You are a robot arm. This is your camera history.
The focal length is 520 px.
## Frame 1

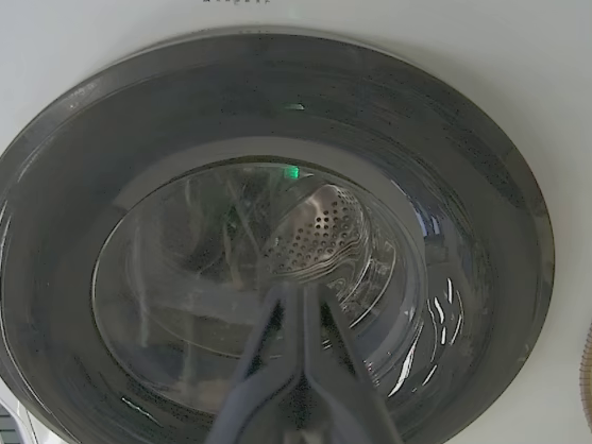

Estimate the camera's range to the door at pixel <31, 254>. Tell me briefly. Depth: 15.1 inches.
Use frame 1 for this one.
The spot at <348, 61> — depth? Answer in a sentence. That's 12.5 inches.
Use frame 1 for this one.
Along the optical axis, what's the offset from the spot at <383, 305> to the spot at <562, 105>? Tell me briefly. About -5.0 inches.
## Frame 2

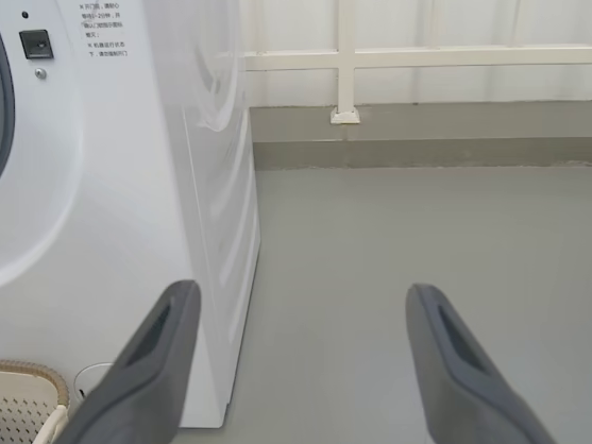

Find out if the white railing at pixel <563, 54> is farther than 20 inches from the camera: yes
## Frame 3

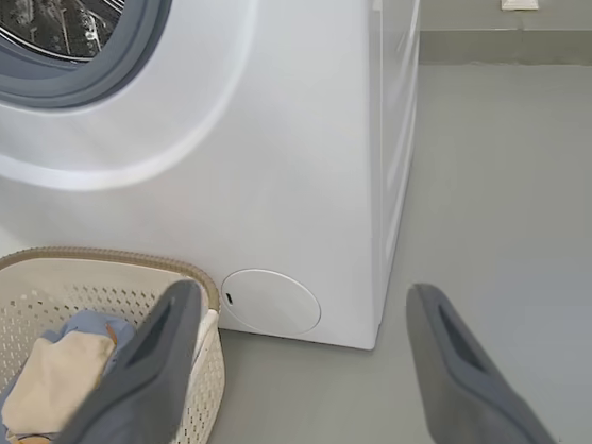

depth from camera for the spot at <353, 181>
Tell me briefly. 15.8 inches or so.
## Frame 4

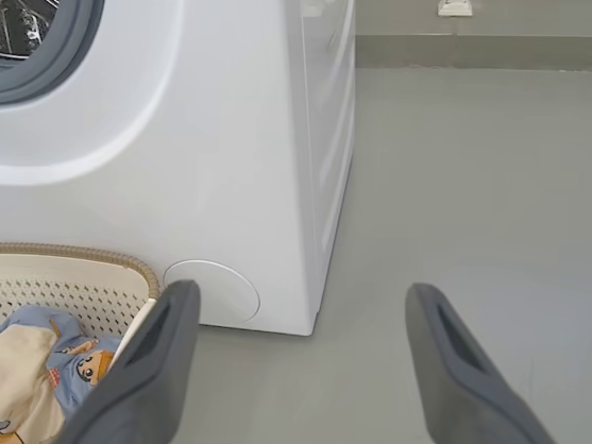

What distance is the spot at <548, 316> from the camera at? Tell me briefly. Roughly 23.3 inches from the viewpoint.
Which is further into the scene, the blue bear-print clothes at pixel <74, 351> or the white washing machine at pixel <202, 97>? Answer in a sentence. The blue bear-print clothes are further.
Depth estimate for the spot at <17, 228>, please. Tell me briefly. Estimated at 21.4 inches.
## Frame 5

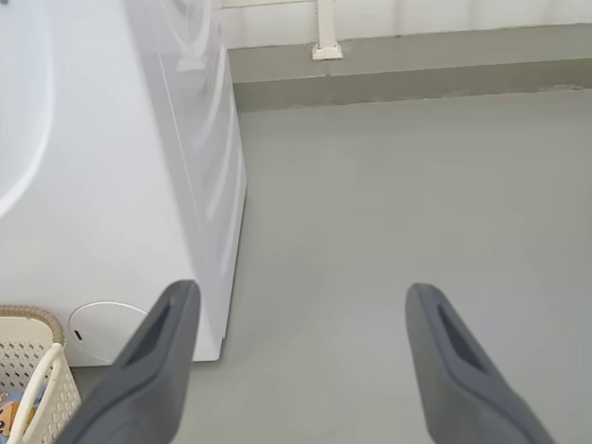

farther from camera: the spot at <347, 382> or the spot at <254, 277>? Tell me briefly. The spot at <254, 277>, I'd say.
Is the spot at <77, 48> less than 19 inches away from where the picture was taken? yes
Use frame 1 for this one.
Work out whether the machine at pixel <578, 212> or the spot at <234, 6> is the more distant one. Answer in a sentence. It would be the machine at pixel <578, 212>.
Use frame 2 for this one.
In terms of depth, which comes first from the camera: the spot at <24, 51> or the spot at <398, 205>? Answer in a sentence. It looks like the spot at <24, 51> is nearer.
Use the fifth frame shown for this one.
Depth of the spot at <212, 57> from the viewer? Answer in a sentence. The depth is 26.1 inches.
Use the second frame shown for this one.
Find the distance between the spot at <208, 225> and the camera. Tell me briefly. Approximately 21.3 inches.
